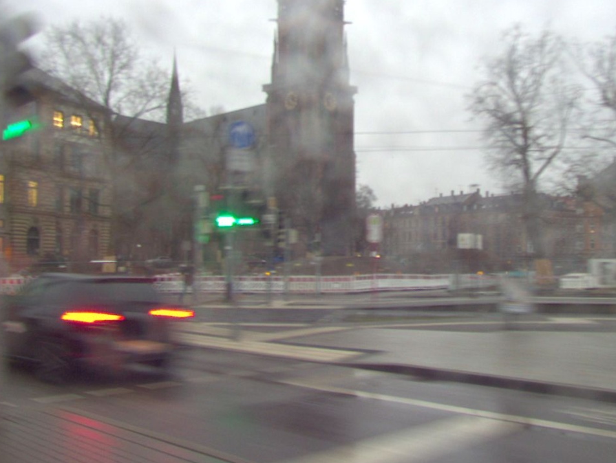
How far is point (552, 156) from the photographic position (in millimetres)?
51133

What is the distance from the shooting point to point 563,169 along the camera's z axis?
45.1 metres

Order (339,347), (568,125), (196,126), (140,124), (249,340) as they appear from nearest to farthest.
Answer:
(339,347) → (249,340) → (568,125) → (140,124) → (196,126)

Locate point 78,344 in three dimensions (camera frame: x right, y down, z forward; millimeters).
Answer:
(-2763, 1338, 7962)

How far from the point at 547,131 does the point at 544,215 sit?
24.3ft

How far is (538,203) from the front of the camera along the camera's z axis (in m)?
49.4

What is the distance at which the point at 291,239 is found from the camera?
28581 mm

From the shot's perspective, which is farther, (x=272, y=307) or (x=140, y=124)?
(x=140, y=124)

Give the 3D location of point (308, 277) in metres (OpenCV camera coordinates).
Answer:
(0.13, 3.33, 47.77)

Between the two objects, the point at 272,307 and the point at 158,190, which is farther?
the point at 158,190

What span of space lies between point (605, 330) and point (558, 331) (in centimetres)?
117

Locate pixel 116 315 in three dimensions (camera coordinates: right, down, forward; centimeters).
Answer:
(-221, 95, 762)

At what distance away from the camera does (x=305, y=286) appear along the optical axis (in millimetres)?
39342

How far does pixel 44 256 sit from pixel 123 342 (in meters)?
65.6

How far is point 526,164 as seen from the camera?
167 feet

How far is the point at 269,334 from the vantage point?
15.3 m

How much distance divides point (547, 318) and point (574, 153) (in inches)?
1468

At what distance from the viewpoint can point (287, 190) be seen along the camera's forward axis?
61688 millimetres

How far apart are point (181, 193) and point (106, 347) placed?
43799mm

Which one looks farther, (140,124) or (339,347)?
(140,124)

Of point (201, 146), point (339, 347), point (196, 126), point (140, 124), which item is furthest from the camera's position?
point (196, 126)

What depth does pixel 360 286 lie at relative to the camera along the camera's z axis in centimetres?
3884

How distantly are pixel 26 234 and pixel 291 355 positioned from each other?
6152cm
